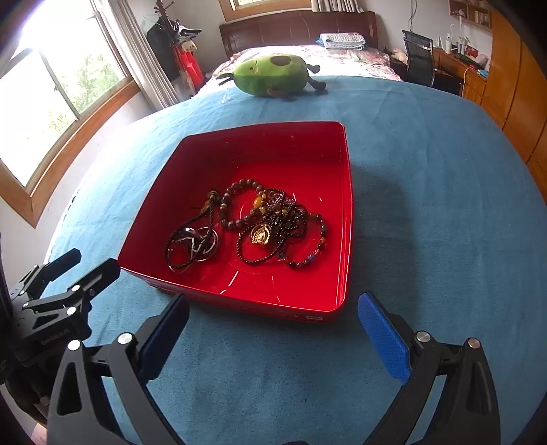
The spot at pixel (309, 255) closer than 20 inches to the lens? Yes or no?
yes

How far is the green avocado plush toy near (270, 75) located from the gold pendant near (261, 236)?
15.2 inches

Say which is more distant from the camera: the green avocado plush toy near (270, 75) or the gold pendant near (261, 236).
the green avocado plush toy

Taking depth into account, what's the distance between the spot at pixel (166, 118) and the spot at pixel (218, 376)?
27.7 inches

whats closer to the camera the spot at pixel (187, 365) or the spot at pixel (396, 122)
the spot at pixel (187, 365)

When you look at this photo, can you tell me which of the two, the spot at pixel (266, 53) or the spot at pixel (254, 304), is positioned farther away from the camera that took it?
the spot at pixel (266, 53)

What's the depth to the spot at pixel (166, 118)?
21.5 inches

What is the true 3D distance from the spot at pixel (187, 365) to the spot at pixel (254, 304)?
5.2 inches

